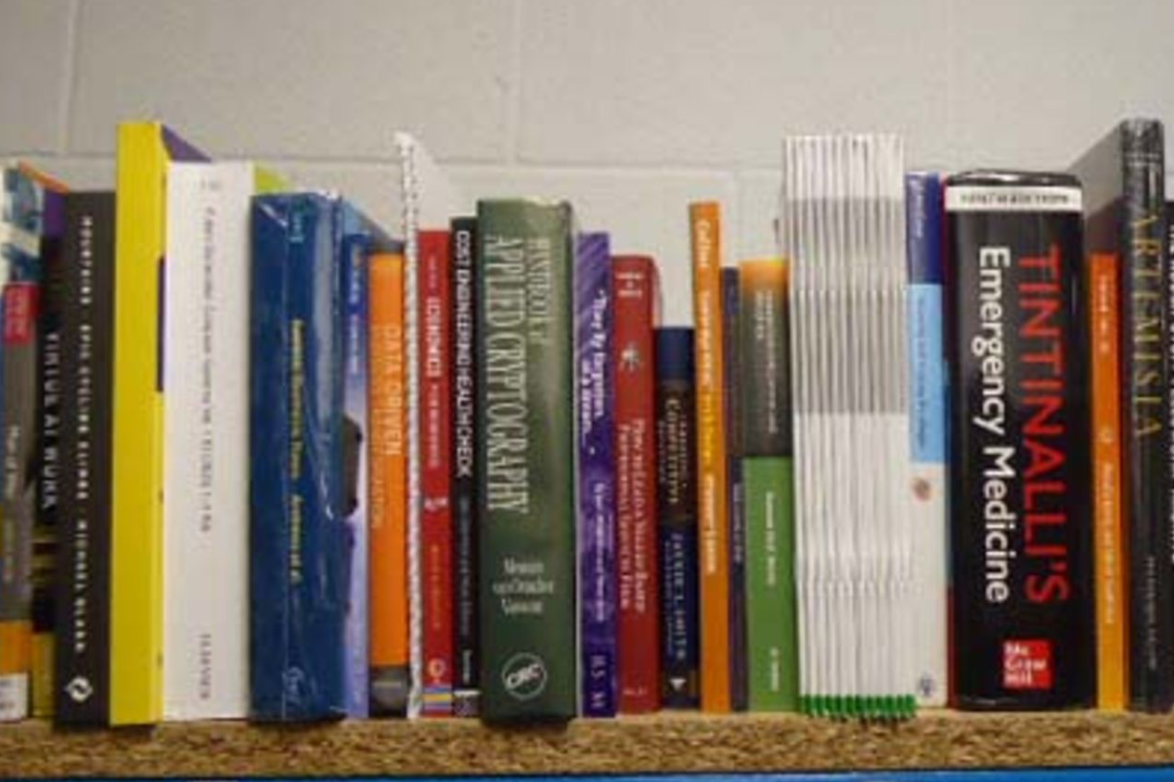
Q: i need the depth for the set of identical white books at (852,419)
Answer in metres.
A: I'd say 0.808 m.
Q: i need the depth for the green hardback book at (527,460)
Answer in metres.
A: I'd say 0.798 m.
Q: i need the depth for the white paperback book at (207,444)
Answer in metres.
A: I'd say 0.800 m.
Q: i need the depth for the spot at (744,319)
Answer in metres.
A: I'd say 0.825 m.
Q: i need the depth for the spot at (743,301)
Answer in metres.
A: I'd say 0.827 m.
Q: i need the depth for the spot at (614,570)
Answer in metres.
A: I'd say 0.820 m.
